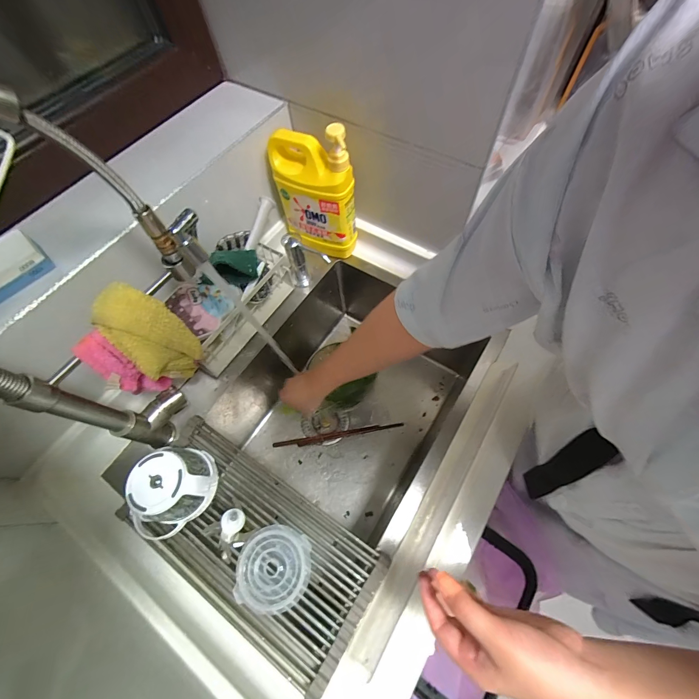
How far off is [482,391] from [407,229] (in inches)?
12.50

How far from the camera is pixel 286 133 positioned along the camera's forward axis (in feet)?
1.690

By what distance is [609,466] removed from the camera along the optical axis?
0.973ft

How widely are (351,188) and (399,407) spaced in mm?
470

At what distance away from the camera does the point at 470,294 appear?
0.306 meters

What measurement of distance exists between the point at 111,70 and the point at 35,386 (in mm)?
462

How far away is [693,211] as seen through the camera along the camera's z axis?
0.502 ft

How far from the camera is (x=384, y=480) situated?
67.5cm

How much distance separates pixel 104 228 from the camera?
441 millimetres

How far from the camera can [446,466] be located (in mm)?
491

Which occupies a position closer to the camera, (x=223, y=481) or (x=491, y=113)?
(x=491, y=113)

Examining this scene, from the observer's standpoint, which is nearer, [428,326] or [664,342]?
[664,342]

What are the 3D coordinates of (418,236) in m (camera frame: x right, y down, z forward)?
(0.127, -0.209, 0.590)

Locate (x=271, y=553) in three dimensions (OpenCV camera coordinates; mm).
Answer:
(-106, 281, 438)

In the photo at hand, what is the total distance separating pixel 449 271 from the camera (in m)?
0.303

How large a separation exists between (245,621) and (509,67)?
721 mm

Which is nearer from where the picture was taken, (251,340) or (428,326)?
(428,326)

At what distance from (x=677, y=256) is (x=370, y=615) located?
0.484 m

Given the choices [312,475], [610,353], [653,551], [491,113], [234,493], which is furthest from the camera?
[312,475]

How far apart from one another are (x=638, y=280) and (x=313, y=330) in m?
0.795

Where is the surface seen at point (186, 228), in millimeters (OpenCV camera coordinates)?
(-181, -135, 355)

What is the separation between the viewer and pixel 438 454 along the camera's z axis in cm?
50.4

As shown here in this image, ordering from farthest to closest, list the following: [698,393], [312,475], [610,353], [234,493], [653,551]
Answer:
[312,475] → [234,493] → [653,551] → [610,353] → [698,393]
